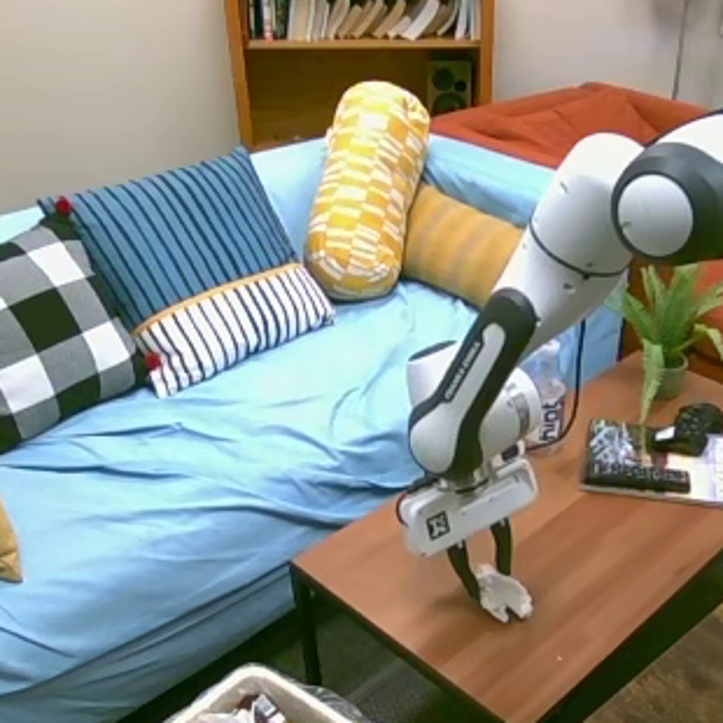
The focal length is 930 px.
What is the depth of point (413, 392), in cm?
115.0
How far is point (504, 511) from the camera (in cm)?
124.8
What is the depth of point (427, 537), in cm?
118.7
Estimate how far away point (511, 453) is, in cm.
121.9
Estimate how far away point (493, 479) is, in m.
1.224
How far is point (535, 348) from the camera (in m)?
0.962
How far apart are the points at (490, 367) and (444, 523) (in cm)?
29.5
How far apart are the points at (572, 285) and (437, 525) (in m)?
0.398
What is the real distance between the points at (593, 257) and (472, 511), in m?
0.428
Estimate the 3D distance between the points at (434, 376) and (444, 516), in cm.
18.7
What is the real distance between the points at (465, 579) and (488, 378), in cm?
36.9
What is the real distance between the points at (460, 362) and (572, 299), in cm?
13.8
